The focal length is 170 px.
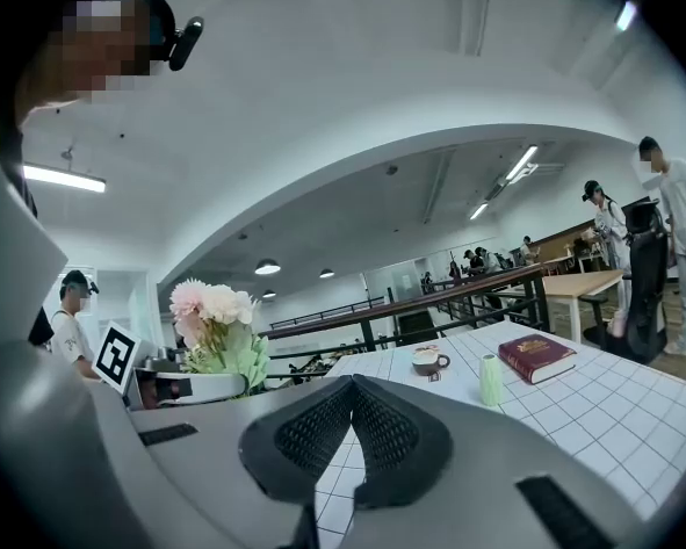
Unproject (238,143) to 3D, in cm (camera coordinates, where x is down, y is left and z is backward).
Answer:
(-133.0, 106.7, -142.4)

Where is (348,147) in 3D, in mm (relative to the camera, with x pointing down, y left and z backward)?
(-1006, -34, -1235)

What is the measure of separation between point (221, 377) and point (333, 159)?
1.514m

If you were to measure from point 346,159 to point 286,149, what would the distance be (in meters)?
0.590

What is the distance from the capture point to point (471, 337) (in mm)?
701

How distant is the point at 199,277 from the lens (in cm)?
416.2

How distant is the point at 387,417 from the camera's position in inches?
2.48

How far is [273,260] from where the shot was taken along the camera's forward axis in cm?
331.0

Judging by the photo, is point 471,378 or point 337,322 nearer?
point 471,378

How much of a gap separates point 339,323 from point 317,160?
4.252 ft

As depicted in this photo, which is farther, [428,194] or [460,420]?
[428,194]

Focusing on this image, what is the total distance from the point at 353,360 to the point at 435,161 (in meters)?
3.816

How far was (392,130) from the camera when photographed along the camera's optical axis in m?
1.140

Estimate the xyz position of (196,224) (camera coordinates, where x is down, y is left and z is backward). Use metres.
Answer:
(-0.594, 1.701, -1.703)

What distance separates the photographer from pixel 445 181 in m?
3.516

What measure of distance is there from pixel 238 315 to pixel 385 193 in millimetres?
4084

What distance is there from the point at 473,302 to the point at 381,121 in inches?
103.82

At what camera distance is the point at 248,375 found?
0.176 meters

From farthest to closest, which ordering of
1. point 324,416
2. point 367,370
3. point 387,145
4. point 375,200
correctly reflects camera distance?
point 375,200 → point 387,145 → point 367,370 → point 324,416

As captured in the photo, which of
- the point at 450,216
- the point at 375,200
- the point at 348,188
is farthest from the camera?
the point at 450,216

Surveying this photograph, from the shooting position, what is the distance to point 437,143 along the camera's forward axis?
3.812 ft

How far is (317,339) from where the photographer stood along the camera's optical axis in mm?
5487

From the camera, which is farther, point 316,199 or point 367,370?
point 316,199
